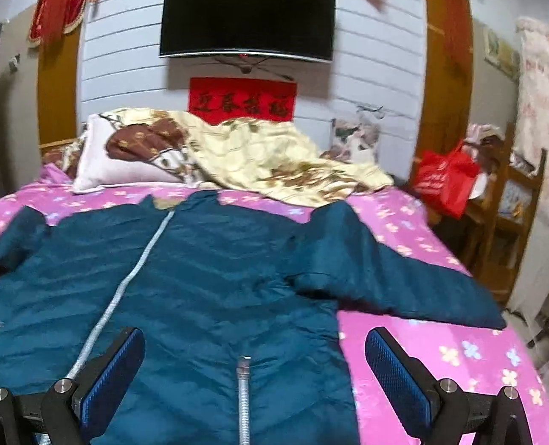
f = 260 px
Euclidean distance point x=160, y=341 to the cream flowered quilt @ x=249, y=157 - 34.1 inches.
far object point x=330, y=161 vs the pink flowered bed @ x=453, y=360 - Point x=330, y=161.
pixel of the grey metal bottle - No grey metal bottle in this image.
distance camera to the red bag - 38.6 inches.
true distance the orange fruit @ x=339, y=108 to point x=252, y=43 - Not in frame.
